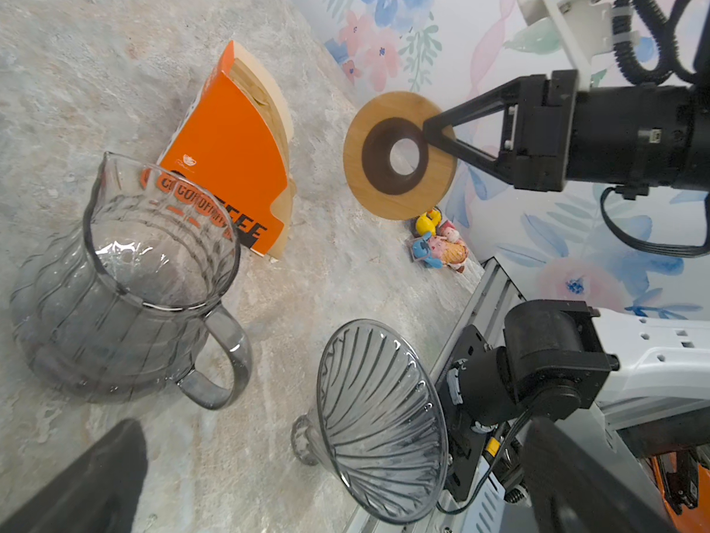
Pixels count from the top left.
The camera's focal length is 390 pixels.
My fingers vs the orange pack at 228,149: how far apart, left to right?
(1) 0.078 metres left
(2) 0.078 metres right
1
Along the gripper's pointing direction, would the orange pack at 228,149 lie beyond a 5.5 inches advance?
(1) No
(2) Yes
2
